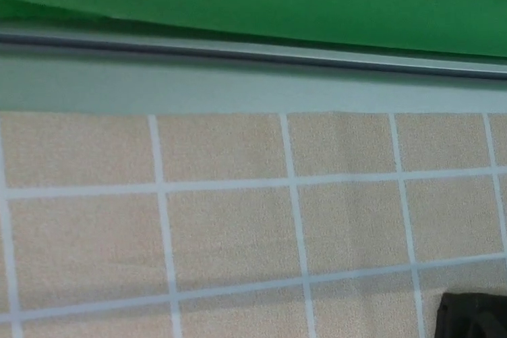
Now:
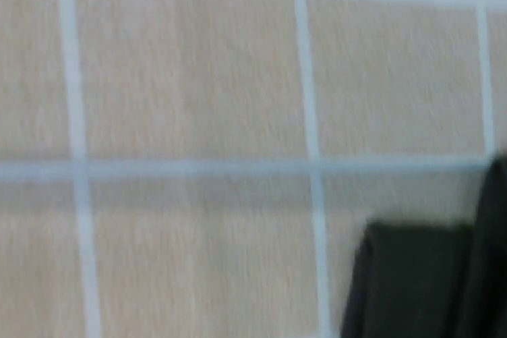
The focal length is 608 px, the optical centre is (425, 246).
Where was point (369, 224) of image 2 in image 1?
[444, 293]
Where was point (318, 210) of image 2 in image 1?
[417, 289]
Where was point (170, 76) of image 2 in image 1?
[343, 229]
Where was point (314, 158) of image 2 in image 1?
[412, 263]
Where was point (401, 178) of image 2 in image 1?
[457, 269]
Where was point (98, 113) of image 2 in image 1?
[312, 251]
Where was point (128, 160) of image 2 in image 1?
[327, 272]
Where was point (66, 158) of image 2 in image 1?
[300, 274]
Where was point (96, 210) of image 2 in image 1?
[314, 298]
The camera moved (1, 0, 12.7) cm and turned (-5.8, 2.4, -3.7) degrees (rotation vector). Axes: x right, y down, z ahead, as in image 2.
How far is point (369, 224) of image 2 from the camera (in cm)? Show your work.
Same point in image 1: (444, 293)
Lens distortion: small
Corrected for the turn = (444, 293) rotated by (5.8, -2.4, 3.7) degrees = (417, 232)
Shift in x = 417 − 369 = 48 px
Pixels from centre = 417 − 425 = -8 px
Depth = (focal length × move right − pixels from centre × move ahead) / shift = (608 × 1 − (-8) × 12.7) / 48 = (608 − (-101.6)) / 48 = 709.6 / 48 = 14.8 cm
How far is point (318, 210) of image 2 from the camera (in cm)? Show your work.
Same point in image 1: (417, 289)
Lens distortion: small
Corrected for the turn = (417, 289) rotated by (5.8, -2.4, 3.7) degrees = (391, 226)
Shift in x = 391 − 318 = 73 px
Pixels from centre = 391 − 425 = -34 px
Depth = (focal length × move right − pixels from centre × move ahead) / shift = (608 × 1 − (-34) × 12.7) / 73 = (608 − (-431.8)) / 73 = 1039.8 / 73 = 14.2 cm
